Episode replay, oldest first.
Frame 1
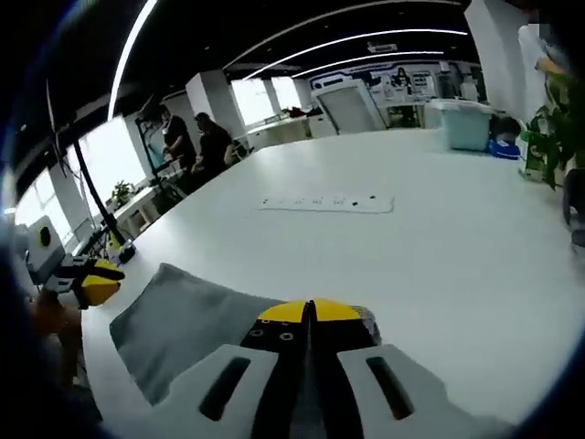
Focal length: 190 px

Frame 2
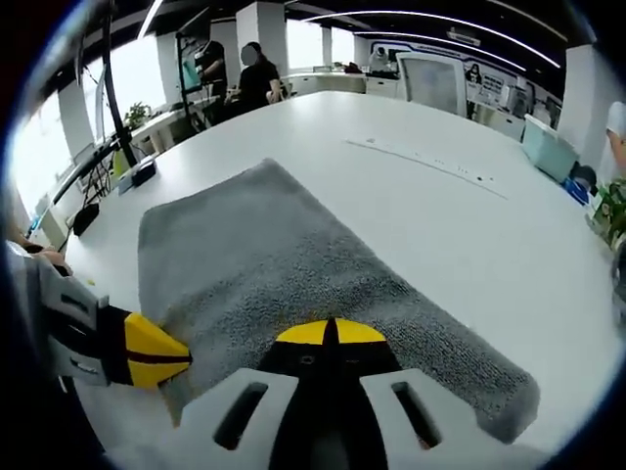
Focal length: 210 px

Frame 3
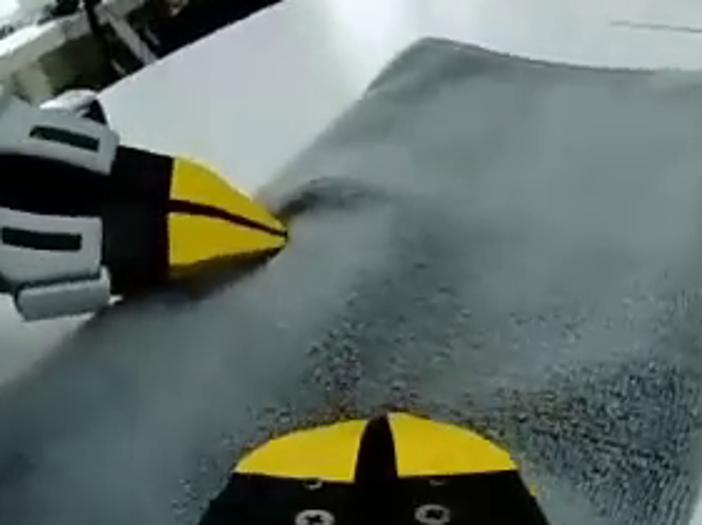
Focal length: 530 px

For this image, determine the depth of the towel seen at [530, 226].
16.6 cm
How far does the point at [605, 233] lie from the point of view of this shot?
15.3 cm
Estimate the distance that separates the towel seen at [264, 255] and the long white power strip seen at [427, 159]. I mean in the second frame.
28.7 cm
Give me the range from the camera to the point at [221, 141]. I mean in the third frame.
31.1 cm
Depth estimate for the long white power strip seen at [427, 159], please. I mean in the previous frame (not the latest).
29.4 cm
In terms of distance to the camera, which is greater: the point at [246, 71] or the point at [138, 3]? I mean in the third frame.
the point at [138, 3]
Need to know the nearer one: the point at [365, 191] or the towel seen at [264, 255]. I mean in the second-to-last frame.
the towel seen at [264, 255]
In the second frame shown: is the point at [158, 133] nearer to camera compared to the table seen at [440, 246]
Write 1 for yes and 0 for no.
0
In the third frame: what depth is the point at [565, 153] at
18.8 cm
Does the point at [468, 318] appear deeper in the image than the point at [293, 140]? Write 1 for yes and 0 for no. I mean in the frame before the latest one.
0
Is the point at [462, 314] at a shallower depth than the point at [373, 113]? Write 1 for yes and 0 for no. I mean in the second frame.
1
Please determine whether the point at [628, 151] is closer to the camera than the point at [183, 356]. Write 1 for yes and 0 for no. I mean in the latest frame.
0
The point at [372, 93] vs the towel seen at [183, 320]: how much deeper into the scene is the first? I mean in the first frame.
219.6 cm
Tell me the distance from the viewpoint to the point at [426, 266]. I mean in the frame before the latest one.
15.2 cm
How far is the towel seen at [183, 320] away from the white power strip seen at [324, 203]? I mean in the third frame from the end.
29.3 cm
